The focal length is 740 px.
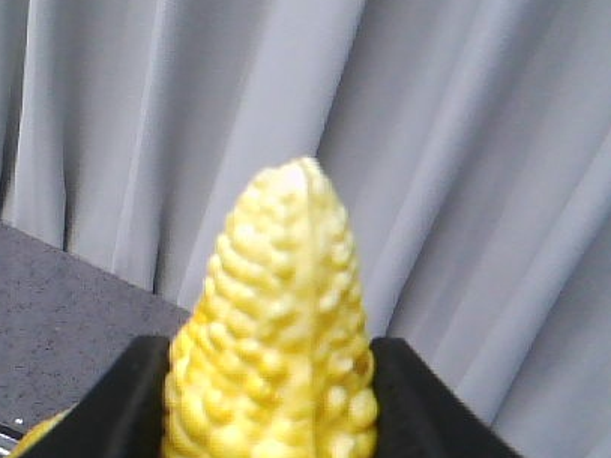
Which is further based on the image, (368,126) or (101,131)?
(101,131)

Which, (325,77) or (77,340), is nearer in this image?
(325,77)

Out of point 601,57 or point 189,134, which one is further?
point 189,134

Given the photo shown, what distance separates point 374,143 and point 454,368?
237 mm

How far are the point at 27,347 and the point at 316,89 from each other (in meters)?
0.373

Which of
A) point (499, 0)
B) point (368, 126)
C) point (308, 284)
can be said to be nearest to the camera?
point (308, 284)

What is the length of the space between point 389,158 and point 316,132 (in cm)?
7.1

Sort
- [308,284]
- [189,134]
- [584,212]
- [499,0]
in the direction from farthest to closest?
[189,134] > [584,212] > [499,0] > [308,284]

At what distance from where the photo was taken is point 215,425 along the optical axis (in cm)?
10.1

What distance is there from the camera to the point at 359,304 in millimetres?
106

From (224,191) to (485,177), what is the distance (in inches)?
9.48

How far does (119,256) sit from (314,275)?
728 millimetres

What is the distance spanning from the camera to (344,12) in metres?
0.583

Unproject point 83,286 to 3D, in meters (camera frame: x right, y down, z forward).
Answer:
(-0.240, 0.062, 0.793)

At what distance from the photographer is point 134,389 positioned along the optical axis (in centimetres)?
9.5

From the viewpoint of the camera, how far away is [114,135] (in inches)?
29.44

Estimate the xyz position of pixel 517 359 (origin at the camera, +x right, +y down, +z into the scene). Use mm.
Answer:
(191, 118, 685)

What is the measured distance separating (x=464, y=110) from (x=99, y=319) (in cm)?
42.3

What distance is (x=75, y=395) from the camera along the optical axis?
0.685m

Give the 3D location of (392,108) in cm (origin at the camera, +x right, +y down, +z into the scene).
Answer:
(7.6, -10.4, 64.3)

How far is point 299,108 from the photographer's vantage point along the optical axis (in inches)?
25.17

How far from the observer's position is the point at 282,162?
2.163 feet

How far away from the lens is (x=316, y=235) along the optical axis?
0.325 feet
